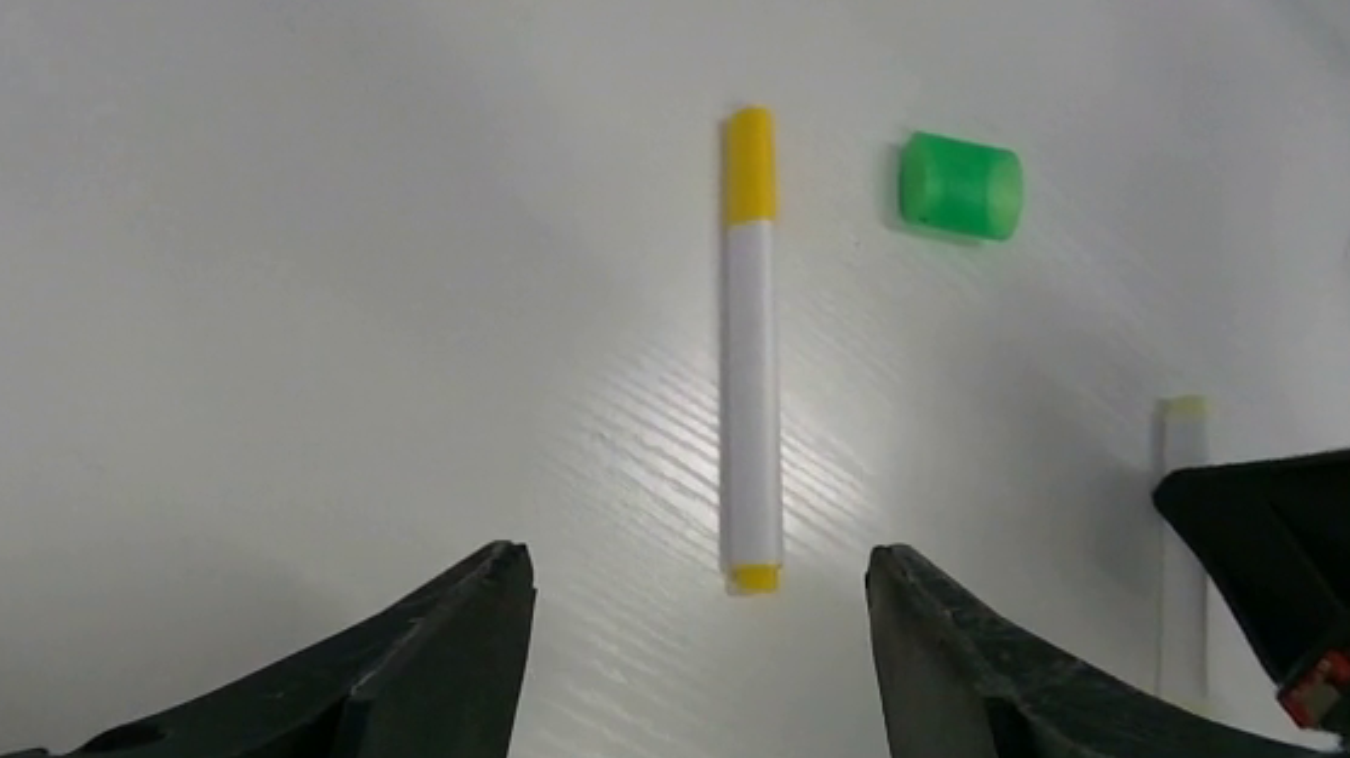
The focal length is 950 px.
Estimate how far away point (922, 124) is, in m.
0.269
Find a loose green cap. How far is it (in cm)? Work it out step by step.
Pixel: (958, 185)
Edges: (897, 176), (1023, 201)
Size in pixels = sqrt((1023 - 897)^2 + (201 - 176)^2) = 128 px
Real size: about 3.6 cm
Depth = focal length * real size / size in pixels = 950 * 3.6 / 128 = 26.7 cm
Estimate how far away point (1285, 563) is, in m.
0.243
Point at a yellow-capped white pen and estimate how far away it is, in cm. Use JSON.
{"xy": [752, 345], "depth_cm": 24.0}
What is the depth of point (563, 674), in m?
0.214
